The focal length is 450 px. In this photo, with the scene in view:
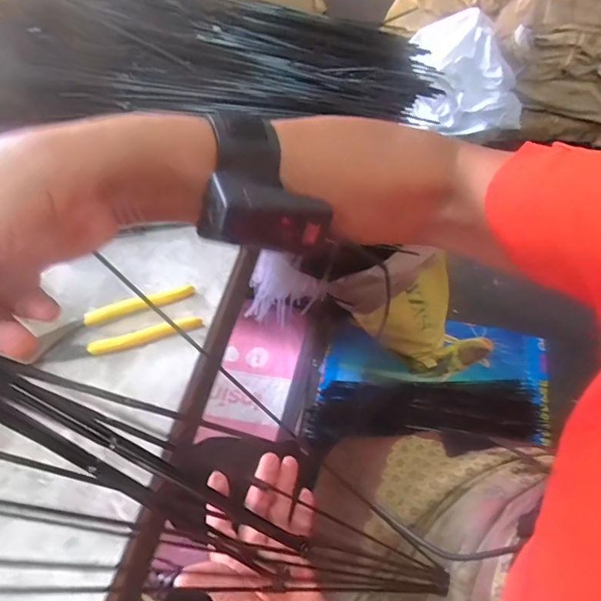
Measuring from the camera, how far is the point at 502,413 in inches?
43.12

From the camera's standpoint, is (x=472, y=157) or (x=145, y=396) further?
(x=145, y=396)

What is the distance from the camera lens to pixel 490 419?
1082 mm

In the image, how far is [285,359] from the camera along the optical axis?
1312 millimetres

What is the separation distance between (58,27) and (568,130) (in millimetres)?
1737

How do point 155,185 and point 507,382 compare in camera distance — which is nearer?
point 155,185

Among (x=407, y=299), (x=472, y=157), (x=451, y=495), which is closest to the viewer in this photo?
(x=472, y=157)

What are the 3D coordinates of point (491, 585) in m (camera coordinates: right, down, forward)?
(0.158, 0.236, 0.363)

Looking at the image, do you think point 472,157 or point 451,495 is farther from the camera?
point 451,495

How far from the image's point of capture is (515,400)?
3.660ft

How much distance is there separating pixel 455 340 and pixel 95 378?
3.478 ft

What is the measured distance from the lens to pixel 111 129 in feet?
0.730

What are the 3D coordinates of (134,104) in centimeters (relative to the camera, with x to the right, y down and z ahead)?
(-18.8, -22.2, 53.0)

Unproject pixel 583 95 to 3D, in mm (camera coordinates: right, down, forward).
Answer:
(1007, -728, 1571)

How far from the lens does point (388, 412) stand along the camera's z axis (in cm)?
110.1

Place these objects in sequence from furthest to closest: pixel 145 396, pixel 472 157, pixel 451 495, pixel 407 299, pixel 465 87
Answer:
pixel 465 87 > pixel 407 299 > pixel 451 495 > pixel 145 396 > pixel 472 157

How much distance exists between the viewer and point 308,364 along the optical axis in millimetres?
1217

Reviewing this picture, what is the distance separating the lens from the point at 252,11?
25.34 inches

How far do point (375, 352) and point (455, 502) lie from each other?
2.550ft

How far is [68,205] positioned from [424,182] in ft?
0.649

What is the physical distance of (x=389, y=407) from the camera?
110.5 centimetres

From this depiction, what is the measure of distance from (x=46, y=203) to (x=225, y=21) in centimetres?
52.9

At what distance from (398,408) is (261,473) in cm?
78.9
